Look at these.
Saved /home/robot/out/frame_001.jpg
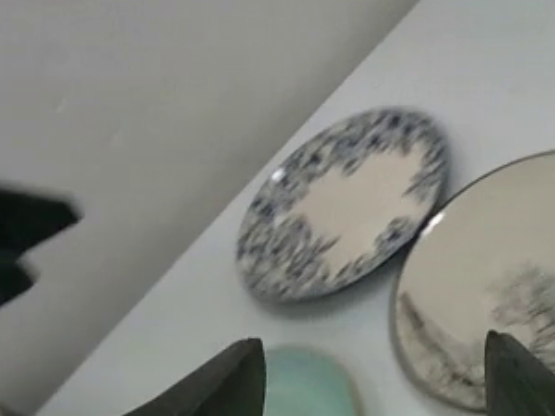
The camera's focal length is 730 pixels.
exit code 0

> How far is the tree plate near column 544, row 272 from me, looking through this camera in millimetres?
473 mm
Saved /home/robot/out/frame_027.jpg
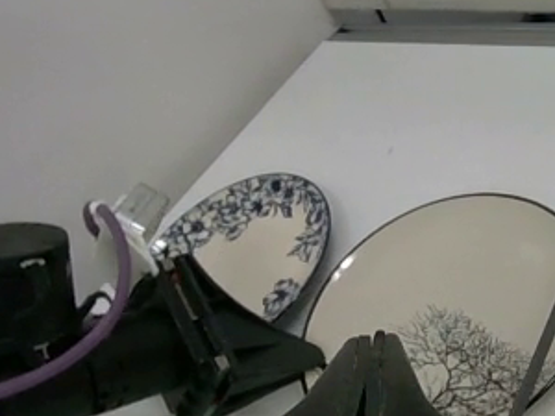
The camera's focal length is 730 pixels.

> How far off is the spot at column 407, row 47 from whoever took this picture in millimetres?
790 mm
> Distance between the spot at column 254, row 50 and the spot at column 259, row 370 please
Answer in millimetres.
504 mm
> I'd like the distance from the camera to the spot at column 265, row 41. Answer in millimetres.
889 mm
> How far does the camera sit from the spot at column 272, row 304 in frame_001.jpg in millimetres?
632 mm
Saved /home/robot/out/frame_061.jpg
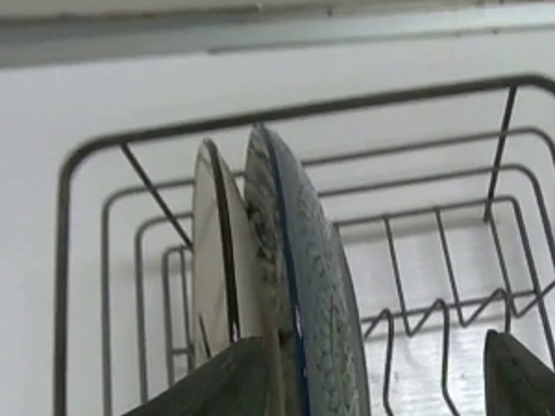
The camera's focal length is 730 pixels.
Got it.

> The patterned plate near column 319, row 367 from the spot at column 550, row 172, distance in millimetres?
303 mm
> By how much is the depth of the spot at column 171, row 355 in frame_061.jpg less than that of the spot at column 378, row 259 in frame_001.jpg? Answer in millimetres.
145 mm
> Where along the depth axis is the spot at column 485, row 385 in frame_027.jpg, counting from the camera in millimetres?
430 mm
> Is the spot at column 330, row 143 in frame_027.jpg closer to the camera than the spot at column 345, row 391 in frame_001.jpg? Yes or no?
no
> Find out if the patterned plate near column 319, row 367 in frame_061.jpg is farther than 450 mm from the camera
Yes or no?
no
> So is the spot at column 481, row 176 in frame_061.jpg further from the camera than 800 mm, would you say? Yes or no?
no
